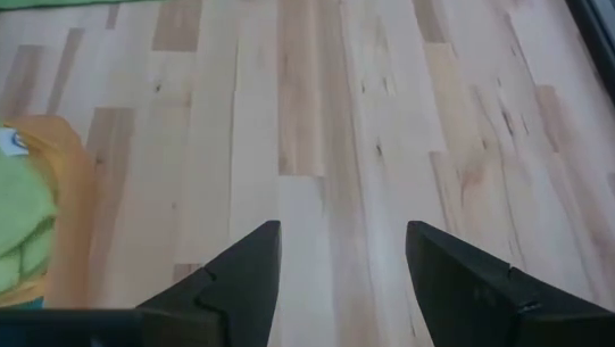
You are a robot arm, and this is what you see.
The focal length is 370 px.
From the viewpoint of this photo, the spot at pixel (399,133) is 38 cm away.
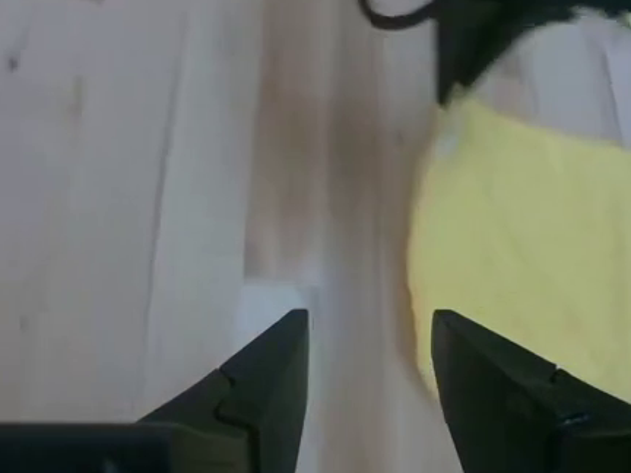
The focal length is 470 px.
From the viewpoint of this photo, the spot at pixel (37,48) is 24 cm away.
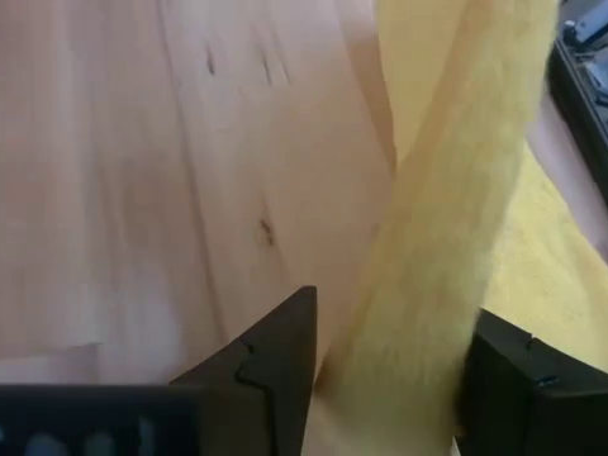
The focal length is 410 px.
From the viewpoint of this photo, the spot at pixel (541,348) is 7 cm away.
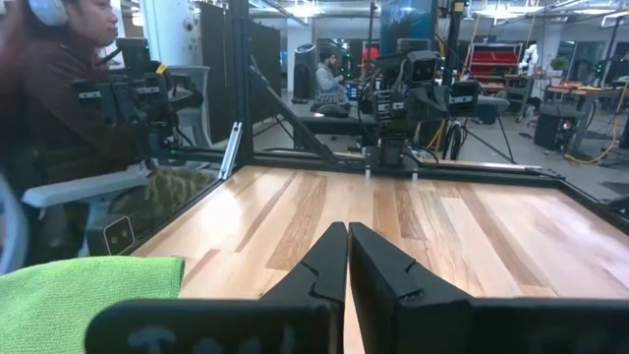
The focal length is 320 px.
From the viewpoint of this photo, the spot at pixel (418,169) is 74 cm away.
